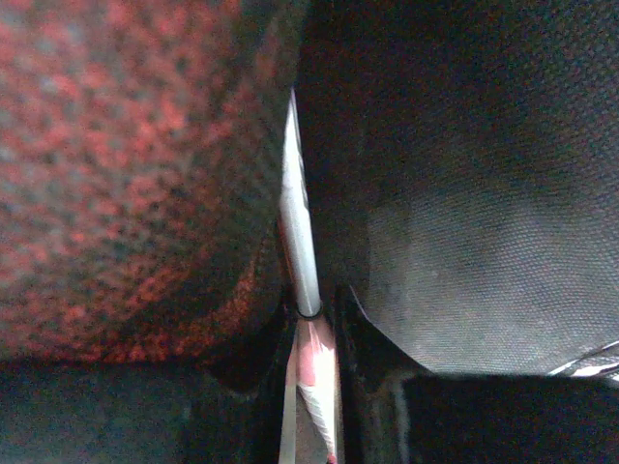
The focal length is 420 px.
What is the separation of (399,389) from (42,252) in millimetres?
48

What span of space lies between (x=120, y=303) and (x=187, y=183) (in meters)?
0.021

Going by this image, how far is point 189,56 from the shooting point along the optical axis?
5.3cm

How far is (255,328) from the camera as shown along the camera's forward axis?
0.096 m

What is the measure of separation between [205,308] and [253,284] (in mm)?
15

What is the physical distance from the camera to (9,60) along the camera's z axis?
0.147 ft

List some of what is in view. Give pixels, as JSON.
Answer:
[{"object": "thin racket shaft", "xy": [297, 222]}]

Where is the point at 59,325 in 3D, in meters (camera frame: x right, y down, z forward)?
(-0.036, 0.014, 0.061)

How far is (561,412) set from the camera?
31mm

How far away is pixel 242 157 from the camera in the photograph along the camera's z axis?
6.7cm

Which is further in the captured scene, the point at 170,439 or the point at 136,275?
the point at 136,275

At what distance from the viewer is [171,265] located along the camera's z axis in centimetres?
6.7

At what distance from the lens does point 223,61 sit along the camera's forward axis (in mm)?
56

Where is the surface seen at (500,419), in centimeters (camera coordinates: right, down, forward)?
(1.4, 1.4, 3.1)

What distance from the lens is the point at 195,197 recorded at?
0.208 ft

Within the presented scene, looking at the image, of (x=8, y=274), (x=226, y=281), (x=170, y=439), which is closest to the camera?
(x=170, y=439)

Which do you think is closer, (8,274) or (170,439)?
(170,439)
